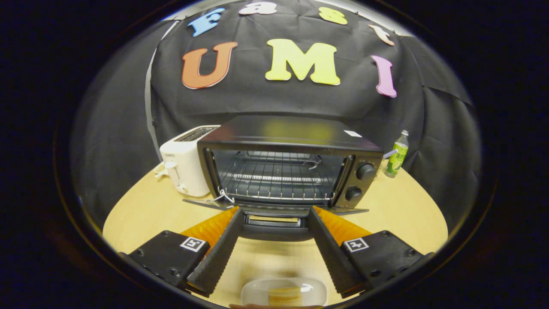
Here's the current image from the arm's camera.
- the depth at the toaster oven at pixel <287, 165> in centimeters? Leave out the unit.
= 40
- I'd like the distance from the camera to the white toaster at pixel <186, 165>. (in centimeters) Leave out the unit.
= 26
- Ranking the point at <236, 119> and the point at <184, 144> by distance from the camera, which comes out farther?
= point at <236, 119>
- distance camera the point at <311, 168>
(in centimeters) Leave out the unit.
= 39
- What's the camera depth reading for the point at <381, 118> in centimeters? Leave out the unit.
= 56
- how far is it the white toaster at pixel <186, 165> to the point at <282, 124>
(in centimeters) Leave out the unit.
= 23
